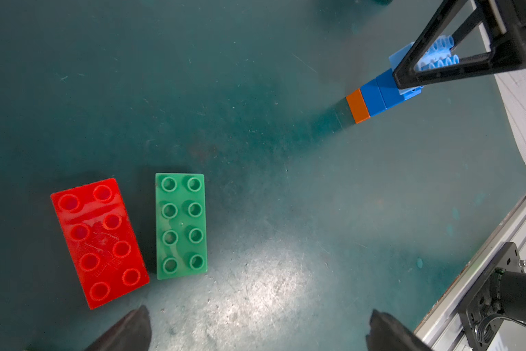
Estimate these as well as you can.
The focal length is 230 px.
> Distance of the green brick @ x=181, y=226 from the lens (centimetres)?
roughly 15.1 cm
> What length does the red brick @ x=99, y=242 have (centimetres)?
roughly 6.3 cm
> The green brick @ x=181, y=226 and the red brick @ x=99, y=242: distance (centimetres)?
roughly 4.5 cm
